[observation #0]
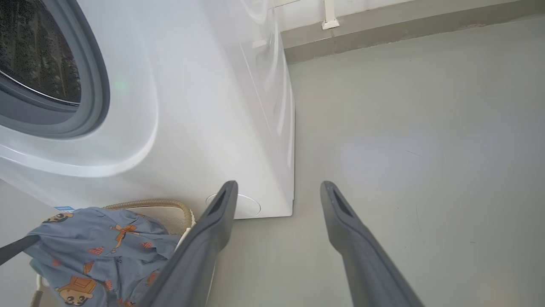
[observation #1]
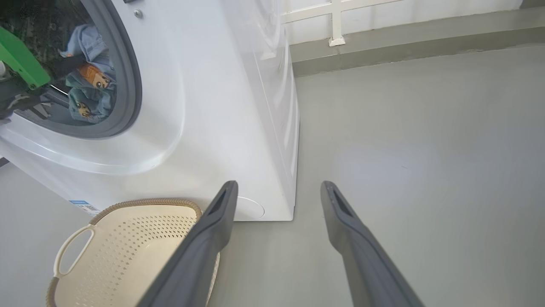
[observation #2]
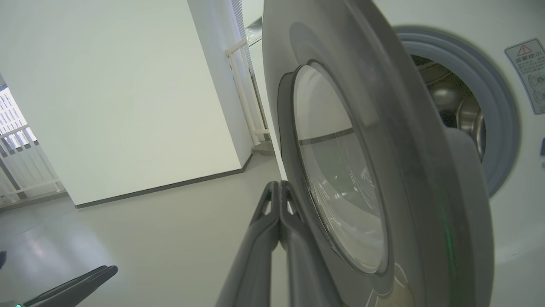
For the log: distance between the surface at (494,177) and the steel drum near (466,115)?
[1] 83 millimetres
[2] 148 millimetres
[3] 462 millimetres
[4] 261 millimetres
[1] 83 millimetres
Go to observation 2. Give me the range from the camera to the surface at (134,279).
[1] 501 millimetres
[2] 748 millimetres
[2] 748 millimetres
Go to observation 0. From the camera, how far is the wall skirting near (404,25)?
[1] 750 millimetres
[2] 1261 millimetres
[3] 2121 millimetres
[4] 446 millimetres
[1] 750 millimetres
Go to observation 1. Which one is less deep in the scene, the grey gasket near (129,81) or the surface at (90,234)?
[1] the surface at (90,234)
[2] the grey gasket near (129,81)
[2] the grey gasket near (129,81)
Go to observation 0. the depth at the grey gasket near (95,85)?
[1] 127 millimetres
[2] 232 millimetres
[2] 232 millimetres
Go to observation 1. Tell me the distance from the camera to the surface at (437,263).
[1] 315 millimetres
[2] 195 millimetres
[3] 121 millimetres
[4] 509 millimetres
[1] 315 millimetres
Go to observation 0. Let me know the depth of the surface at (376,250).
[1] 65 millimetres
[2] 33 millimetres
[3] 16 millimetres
[1] 65 millimetres
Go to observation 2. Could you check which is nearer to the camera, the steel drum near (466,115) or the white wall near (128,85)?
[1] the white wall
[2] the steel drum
[2] the steel drum
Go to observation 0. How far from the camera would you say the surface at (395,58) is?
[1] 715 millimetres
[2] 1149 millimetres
[1] 715 millimetres
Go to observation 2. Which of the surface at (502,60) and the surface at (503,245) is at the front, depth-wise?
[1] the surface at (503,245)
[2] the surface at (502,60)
[2] the surface at (502,60)
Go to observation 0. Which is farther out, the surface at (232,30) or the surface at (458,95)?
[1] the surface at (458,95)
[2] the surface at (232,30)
[1] the surface at (458,95)
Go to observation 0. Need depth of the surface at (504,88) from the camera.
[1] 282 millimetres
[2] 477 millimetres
[2] 477 millimetres
